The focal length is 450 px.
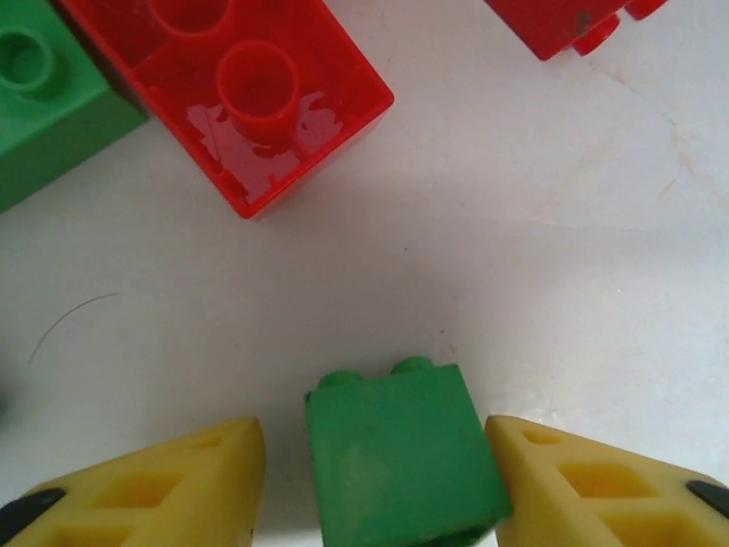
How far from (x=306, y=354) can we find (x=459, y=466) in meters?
0.04

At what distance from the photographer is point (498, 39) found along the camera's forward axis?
0.328ft

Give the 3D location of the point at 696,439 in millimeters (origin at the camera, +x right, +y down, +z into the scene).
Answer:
(87, 44, 116)

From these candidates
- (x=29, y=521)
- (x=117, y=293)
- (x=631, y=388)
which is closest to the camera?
(x=29, y=521)

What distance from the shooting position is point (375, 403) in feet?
0.27

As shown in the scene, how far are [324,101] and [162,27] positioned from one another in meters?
0.03

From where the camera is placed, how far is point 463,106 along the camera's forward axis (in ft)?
0.33

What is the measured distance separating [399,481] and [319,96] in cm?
6.8

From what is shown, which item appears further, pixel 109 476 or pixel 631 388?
pixel 631 388

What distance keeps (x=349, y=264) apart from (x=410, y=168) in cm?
2.5

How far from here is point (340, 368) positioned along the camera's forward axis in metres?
0.10

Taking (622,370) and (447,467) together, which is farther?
(622,370)

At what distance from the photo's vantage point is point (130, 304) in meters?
0.09

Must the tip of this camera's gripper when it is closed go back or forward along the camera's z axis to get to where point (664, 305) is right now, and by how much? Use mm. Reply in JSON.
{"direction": "forward", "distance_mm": 18}

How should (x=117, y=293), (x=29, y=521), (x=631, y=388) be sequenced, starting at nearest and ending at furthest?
(x=29, y=521) < (x=117, y=293) < (x=631, y=388)

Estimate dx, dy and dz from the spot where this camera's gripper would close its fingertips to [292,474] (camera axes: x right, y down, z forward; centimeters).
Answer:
(-1.8, 1.1, 0.7)

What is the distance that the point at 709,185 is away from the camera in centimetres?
11.1

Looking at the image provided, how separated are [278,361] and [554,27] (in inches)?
3.53

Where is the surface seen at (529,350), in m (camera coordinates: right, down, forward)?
(0.039, 0.019, 0.107)

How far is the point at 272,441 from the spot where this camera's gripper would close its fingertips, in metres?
0.02

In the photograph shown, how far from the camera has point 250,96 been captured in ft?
0.25

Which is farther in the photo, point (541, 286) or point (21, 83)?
point (541, 286)

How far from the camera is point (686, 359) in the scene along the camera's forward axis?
114mm

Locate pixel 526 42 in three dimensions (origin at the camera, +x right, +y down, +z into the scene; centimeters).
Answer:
(3.6, -5.1, 9.8)

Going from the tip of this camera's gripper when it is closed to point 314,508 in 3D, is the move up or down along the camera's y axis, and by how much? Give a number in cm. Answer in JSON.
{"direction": "down", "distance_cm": 1.9}

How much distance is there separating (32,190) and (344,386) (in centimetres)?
7.1

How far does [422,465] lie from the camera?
0.250ft
